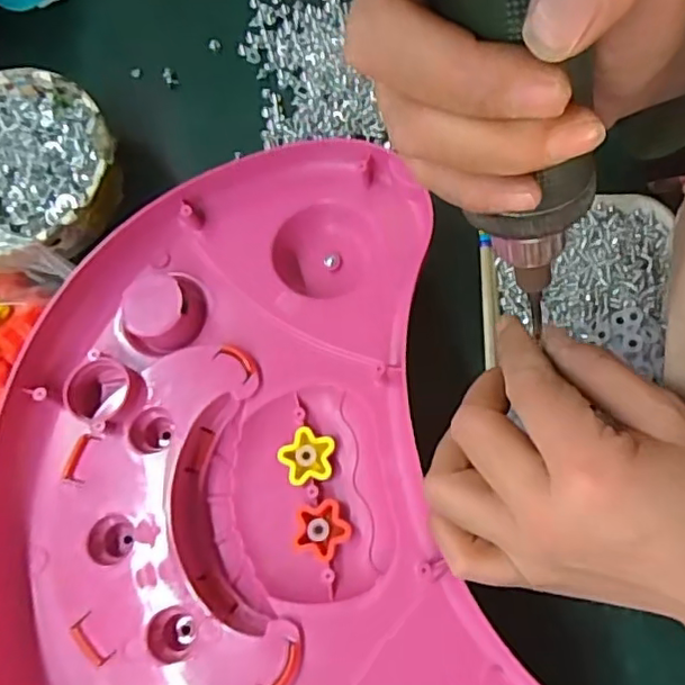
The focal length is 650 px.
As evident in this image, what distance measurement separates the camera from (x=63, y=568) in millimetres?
314

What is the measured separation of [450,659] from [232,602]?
10.3 cm

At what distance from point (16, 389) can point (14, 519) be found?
5.9 centimetres

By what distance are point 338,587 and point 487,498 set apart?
0.094 m

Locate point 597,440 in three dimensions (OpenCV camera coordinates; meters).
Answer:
(0.088, 0.033, 0.215)

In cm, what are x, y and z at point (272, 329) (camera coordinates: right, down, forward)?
(-3.3, -0.7, 32.7)

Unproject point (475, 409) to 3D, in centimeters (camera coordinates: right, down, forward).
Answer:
(5.2, 2.6, 24.7)

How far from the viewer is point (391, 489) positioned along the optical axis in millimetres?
304

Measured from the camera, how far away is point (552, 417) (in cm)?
22.4

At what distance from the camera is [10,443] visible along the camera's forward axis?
1.073 ft

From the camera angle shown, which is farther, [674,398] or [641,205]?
[641,205]

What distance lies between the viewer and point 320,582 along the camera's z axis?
0.983ft

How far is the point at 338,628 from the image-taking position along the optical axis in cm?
28.5

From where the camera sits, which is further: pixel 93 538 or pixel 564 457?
pixel 93 538

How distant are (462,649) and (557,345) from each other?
0.444 feet

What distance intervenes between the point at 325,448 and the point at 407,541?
59 mm

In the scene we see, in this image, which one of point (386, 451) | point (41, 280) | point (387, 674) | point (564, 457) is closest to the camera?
point (564, 457)

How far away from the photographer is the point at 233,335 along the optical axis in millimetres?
331

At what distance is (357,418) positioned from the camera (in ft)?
1.040

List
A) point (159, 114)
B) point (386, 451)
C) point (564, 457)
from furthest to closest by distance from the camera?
point (159, 114), point (386, 451), point (564, 457)

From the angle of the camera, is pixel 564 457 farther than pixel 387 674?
No

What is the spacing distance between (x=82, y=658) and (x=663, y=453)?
257mm

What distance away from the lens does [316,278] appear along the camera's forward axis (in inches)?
14.05
